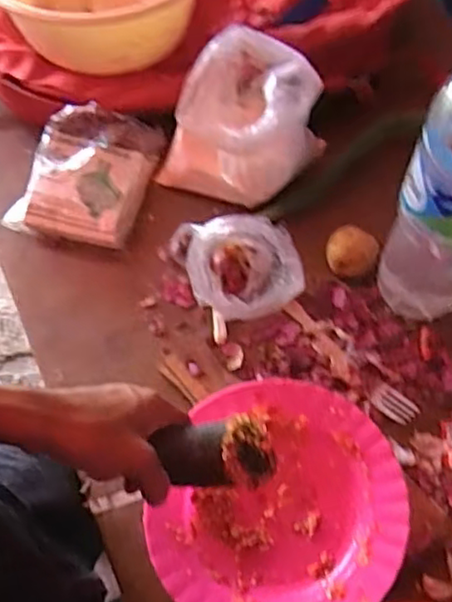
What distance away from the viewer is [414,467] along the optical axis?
0.583 metres

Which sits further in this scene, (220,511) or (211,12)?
(211,12)

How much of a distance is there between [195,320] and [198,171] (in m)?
0.170

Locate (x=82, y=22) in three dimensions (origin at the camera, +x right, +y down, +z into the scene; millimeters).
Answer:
(-135, -264, 640)

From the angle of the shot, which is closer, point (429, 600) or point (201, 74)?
point (429, 600)

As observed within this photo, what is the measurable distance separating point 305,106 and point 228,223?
14.6cm

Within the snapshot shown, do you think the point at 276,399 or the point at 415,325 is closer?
the point at 276,399

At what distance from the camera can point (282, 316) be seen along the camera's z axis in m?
0.656

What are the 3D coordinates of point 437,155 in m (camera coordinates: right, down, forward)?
(0.152, -0.104, 0.462)

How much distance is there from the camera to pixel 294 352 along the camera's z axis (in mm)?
640

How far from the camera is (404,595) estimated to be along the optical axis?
53.9 centimetres

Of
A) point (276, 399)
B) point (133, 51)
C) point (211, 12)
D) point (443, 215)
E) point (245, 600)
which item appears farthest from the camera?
point (211, 12)

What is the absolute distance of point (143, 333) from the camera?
659mm

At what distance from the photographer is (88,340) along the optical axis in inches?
26.05

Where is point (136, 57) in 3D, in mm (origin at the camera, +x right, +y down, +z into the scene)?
(-95, -260, 717)

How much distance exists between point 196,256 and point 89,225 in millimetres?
148

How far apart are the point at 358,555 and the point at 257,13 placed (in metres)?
0.588

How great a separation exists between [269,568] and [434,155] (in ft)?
1.193

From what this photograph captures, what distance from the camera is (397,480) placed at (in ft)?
1.765

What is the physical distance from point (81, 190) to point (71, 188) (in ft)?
0.037

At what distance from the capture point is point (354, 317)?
64.7 centimetres

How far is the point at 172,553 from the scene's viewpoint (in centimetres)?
53.3

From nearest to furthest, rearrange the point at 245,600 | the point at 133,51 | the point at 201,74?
the point at 245,600 < the point at 201,74 < the point at 133,51
